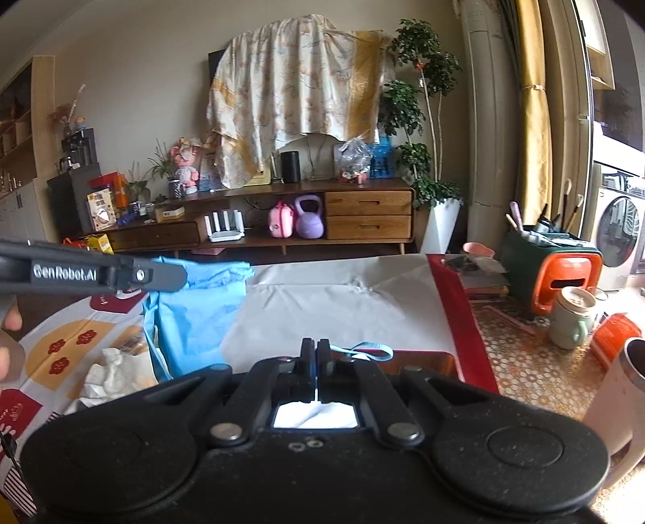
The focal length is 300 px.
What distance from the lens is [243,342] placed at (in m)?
0.471

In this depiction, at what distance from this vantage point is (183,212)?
6.188 ft

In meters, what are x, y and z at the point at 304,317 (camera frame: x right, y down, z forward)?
(-0.022, 0.076, 0.521)

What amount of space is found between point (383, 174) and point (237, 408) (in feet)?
6.336

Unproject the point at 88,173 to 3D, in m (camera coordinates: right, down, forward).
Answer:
(-1.922, -0.854, 1.886)

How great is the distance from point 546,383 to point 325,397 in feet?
1.312

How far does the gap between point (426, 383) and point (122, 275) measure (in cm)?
12.2

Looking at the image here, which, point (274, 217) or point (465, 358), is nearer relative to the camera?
point (465, 358)

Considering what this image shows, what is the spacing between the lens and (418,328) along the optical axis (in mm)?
464

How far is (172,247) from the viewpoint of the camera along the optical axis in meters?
1.902

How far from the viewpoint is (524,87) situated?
40.08 inches

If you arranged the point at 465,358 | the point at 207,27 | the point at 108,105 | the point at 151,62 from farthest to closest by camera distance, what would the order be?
1. the point at 108,105
2. the point at 151,62
3. the point at 207,27
4. the point at 465,358

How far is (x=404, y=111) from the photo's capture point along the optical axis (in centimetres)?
144.2

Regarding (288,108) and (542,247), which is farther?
(288,108)

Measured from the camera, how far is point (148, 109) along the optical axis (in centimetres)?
176.5

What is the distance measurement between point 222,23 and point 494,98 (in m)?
1.811

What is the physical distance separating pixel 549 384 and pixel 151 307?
47.5 centimetres

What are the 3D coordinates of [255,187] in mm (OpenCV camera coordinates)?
(-399, -570, 1885)

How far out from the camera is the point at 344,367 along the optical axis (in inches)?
4.19

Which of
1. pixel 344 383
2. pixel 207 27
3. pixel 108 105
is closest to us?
pixel 344 383

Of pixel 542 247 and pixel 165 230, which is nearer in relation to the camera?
pixel 542 247

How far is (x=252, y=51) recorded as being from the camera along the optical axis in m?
1.486

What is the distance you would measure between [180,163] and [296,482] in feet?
7.249
